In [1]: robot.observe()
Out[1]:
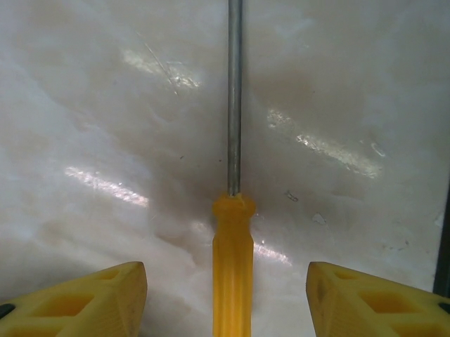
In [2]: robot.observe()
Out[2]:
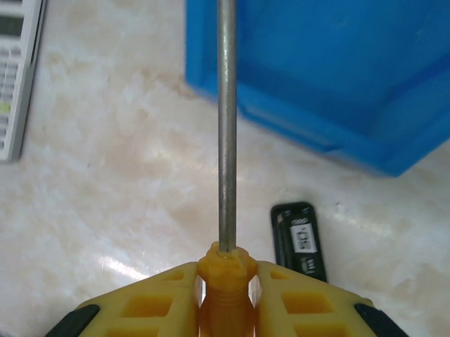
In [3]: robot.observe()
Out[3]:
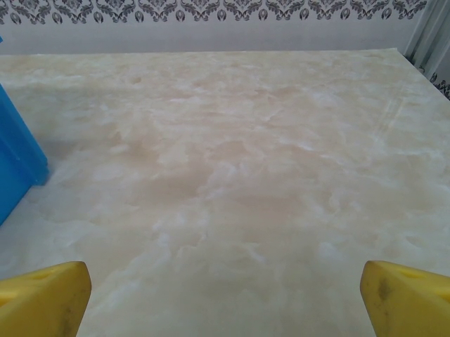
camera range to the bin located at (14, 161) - 20.4cm
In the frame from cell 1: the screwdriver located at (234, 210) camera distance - 11.2cm
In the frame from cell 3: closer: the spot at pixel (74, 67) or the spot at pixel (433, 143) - The spot at pixel (433, 143)
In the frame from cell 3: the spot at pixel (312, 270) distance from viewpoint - 17.8cm
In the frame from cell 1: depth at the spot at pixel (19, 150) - 11.9cm
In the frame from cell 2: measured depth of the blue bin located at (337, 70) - 22.8cm
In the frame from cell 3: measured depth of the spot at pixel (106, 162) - 24.9cm
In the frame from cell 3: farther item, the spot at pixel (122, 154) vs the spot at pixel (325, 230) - The spot at pixel (122, 154)
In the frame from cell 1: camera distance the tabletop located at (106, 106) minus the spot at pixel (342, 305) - 4.6cm
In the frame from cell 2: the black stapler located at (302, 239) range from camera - 19.3cm
